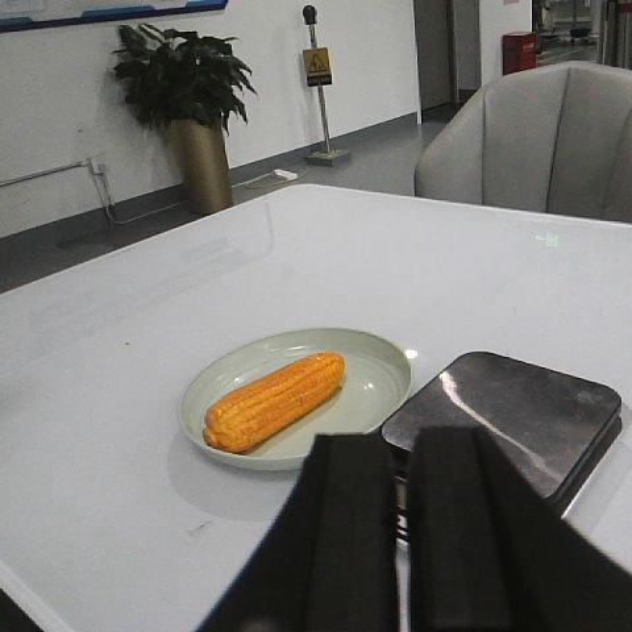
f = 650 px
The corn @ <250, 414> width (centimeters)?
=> Measured across, the corn @ <250, 414> comes to 4.2 centimeters.
